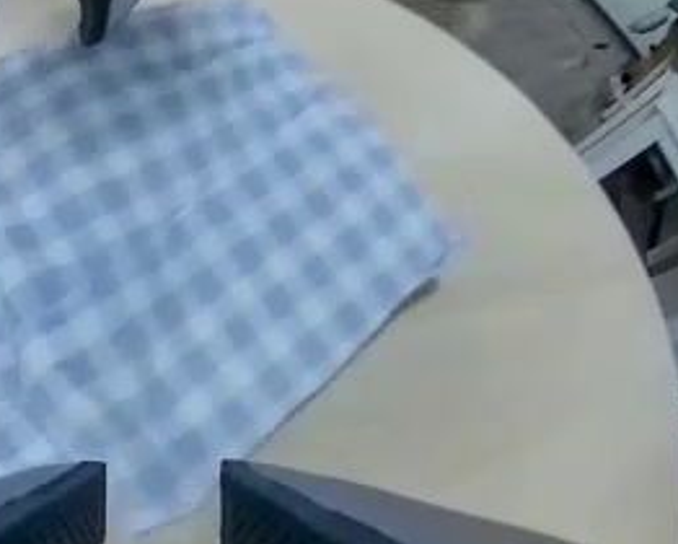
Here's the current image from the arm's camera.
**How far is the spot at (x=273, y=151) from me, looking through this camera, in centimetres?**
Roughly 19.9 centimetres.

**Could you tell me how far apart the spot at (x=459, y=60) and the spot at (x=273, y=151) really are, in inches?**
Roughly 11.0 inches.

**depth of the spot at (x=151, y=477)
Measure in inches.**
Roughly 5.1 inches.

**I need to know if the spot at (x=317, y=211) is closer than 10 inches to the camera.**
Yes.

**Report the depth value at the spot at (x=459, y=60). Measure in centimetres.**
Roughly 38.2 centimetres.

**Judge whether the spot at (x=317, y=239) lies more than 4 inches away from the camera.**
Yes.

